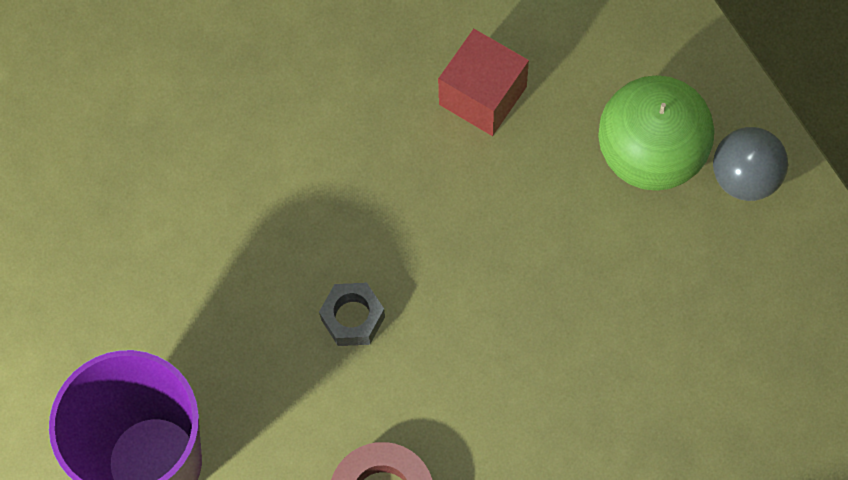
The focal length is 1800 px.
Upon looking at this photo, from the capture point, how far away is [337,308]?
1.04 meters

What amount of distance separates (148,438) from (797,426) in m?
0.36

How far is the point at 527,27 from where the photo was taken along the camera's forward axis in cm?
109.7

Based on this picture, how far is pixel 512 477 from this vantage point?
1.01 metres

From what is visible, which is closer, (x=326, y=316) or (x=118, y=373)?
(x=118, y=373)

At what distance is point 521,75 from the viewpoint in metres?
1.05

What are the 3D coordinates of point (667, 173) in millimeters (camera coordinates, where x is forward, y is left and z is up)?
(1017, -137, 38)

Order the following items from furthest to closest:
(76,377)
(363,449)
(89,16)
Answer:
(89,16) → (363,449) → (76,377)

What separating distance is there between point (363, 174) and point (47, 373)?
0.22 m

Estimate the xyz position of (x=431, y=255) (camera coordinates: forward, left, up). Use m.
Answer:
(1.050, -0.004, -0.009)

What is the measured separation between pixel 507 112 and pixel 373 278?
12.9 centimetres

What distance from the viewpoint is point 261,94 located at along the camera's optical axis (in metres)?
1.09

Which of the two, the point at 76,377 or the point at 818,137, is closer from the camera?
the point at 76,377

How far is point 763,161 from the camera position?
1.02m

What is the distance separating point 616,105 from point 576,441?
19.1cm

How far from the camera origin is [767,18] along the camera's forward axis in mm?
1830

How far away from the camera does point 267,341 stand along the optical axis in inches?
40.75
